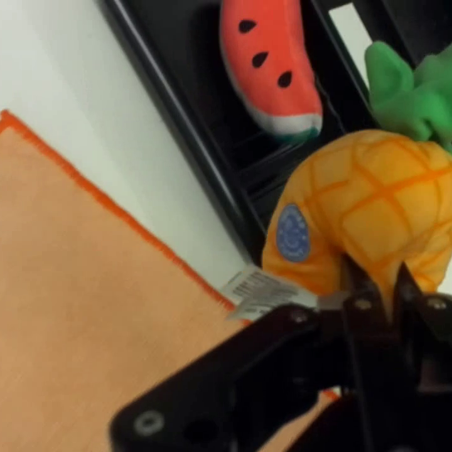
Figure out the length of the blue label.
The actual length of the blue label is close to 0.022 meters.

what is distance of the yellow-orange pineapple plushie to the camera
From the viewpoint of this photo, the yellow-orange pineapple plushie is 0.154 meters away.

